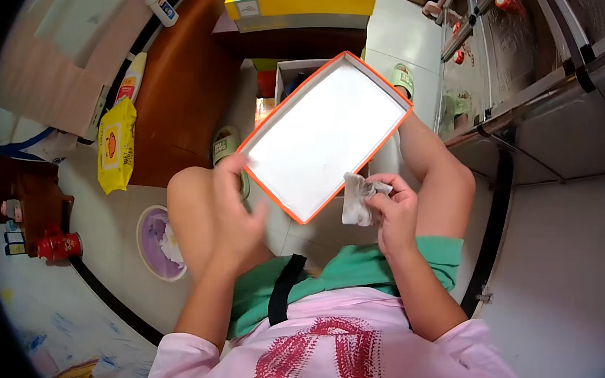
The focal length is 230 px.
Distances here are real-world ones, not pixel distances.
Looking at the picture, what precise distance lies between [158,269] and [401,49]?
126.6 cm

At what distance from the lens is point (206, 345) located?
0.248 metres

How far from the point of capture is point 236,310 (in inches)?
12.76

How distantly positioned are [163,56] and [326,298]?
1.951 ft

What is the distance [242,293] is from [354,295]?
18.1 centimetres

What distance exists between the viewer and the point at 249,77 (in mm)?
831

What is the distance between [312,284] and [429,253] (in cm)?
21.2

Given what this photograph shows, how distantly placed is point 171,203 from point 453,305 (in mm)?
474

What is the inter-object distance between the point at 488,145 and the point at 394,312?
0.814 meters

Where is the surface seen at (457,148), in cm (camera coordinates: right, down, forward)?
(65.0, -16.3, 78.2)

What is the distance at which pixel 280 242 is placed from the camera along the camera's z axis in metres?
0.791

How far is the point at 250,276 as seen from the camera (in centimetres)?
36.5

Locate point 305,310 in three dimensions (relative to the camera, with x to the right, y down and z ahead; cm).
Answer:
(0.1, 18.8, 31.7)

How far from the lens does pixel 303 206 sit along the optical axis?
37.6 centimetres

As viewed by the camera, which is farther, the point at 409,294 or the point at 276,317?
the point at 276,317

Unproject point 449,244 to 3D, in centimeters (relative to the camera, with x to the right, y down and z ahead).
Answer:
(27.3, 10.9, 35.6)

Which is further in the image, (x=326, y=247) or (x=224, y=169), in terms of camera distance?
(x=326, y=247)

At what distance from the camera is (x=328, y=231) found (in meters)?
0.764

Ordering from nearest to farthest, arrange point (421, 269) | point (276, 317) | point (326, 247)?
1. point (421, 269)
2. point (276, 317)
3. point (326, 247)

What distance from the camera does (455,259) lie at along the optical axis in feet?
1.207

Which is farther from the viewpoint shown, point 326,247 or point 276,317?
point 326,247

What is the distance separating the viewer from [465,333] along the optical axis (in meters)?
0.201

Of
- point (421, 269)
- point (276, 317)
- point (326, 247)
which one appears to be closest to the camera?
point (421, 269)
